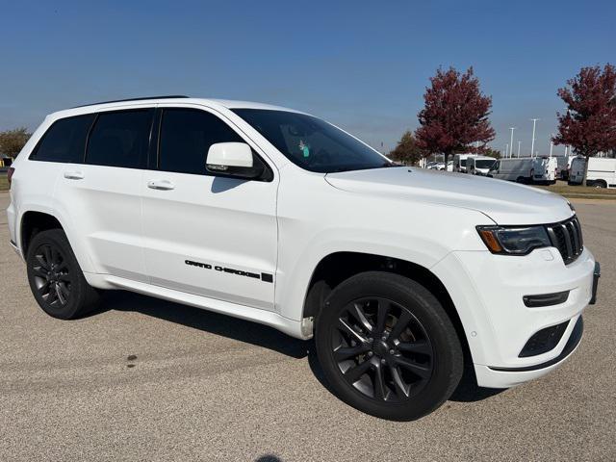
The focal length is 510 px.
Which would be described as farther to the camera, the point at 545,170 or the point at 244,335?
the point at 545,170

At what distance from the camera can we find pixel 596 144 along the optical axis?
1075 inches

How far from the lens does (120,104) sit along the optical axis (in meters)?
4.11

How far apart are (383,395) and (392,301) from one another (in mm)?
560

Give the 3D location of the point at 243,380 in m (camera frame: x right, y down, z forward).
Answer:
(-0.43, 0.99, 3.37)

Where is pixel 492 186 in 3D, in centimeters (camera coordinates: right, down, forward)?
(113, -28, 312)

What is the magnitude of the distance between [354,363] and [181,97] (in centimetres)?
231

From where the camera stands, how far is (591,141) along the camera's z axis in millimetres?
27156

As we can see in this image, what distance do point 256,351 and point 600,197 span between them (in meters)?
22.3

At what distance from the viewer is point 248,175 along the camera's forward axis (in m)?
3.17

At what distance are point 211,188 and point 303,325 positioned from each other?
1073 mm

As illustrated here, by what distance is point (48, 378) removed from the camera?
3.39 meters

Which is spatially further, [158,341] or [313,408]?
[158,341]

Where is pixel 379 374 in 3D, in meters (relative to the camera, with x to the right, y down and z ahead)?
(0.41, 0.82, 2.88)

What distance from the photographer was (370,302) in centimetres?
288

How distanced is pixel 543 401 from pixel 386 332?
3.73 feet

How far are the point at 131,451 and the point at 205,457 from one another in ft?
1.30

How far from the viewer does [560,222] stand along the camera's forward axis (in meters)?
2.74

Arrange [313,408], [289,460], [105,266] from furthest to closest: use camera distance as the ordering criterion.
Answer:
[105,266] > [313,408] > [289,460]

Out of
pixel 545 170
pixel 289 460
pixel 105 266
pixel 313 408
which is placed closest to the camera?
pixel 289 460

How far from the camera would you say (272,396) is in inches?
125

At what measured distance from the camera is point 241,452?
258 cm
